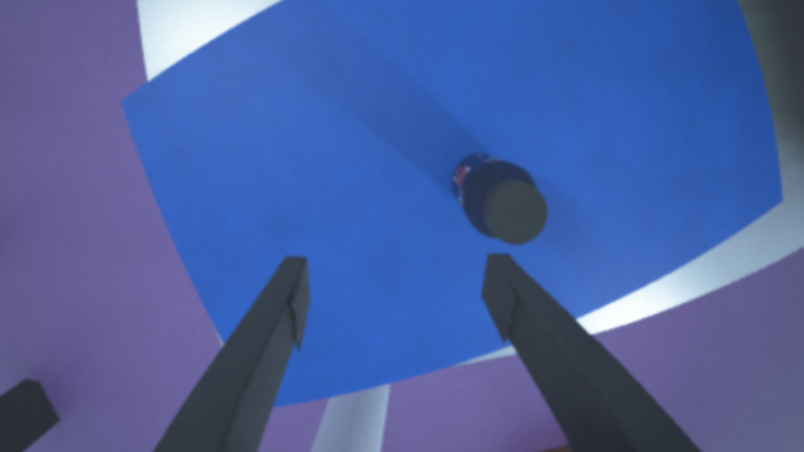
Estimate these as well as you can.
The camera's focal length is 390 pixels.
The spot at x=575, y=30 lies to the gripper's right.
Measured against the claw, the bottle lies right.
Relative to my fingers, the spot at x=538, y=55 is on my right.
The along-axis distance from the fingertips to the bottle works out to 3.8 centimetres.
